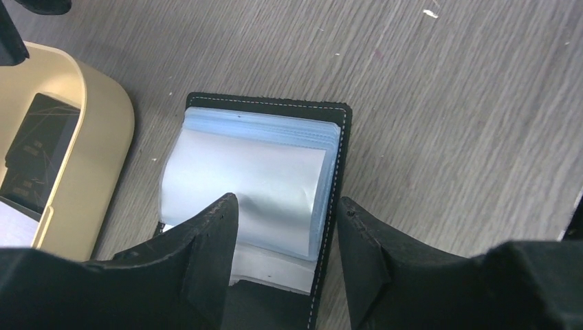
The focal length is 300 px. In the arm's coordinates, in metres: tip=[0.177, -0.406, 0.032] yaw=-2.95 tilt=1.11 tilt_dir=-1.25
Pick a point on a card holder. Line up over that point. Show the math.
Card holder: at (264, 306)
Going straight down, the gripper lands at: (286, 202)
Gap right in the picture ≈ -0.015 m
Gap up in the picture ≈ -0.053 m
Picture right, in the arm's axes = (cos(yaw), sin(yaw)) = (cos(-2.95), sin(-2.95)) = (-0.982, -0.190)
Picture up, in the arm's axes = (-sin(yaw), cos(yaw)) = (0.190, -0.982)
Move = gap right * picture right + gap up * picture up = -0.015 * (-0.982, -0.190) + (-0.053) * (0.190, -0.982) = (0.005, 0.055) m
New position = tip + move = (0.177, -0.406) + (0.005, 0.055) = (0.182, -0.351) m
Distance to move = sqrt(0.005^2 + 0.055^2) = 0.055 m
Lined up already (within 0.02 m)? 0.055 >= 0.02, so no
